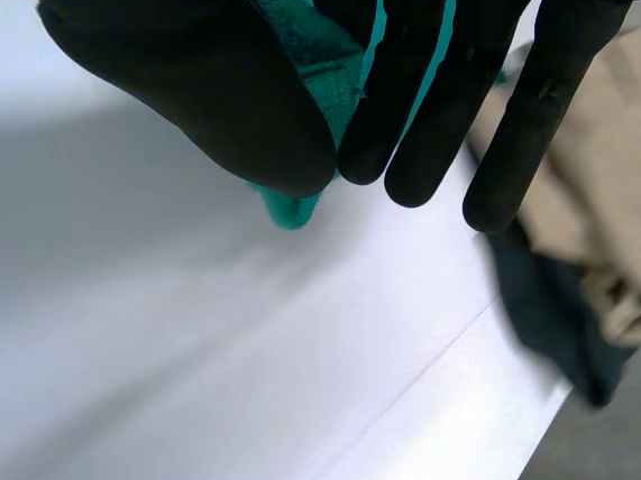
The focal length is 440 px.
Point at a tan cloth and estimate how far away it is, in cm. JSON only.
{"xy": [622, 200], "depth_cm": 28.4}
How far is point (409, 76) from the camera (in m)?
0.128
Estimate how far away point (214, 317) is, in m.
0.203
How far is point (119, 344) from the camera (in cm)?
17.7
